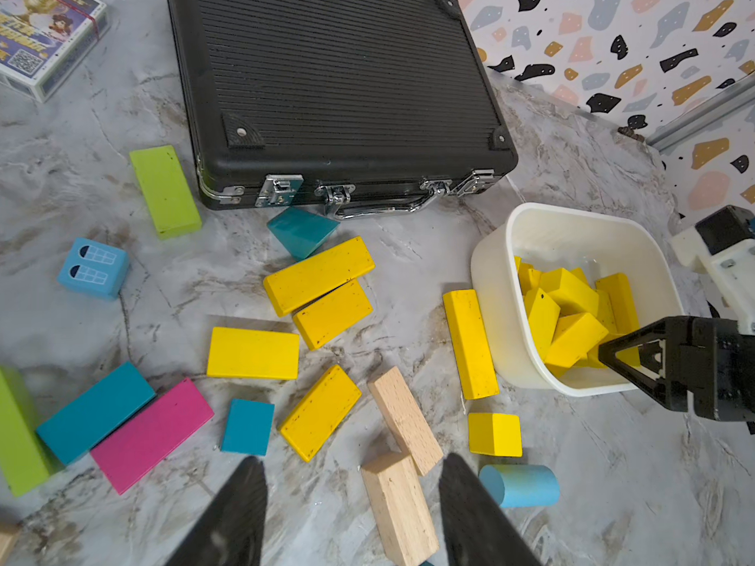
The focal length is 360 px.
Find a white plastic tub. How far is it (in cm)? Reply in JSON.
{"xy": [493, 277], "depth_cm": 32.8}
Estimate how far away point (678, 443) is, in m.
0.430
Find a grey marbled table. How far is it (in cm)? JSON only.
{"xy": [9, 153], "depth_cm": 24.0}
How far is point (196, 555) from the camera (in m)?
0.064
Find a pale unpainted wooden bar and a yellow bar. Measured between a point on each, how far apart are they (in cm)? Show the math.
Pale unpainted wooden bar: pixel (397, 508), depth ≈ 24.2 cm
Yellow bar: pixel (319, 412), depth ≈ 25.6 cm
Difference in the image plane ≈ 7.6 cm
Depth difference = 25.6 - 24.2 = 1.4 cm
Straight-line distance = √(difference in the image plane² + depth difference²) = √(7.6² + 1.4²) = 7.7 cm
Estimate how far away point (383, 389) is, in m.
0.281
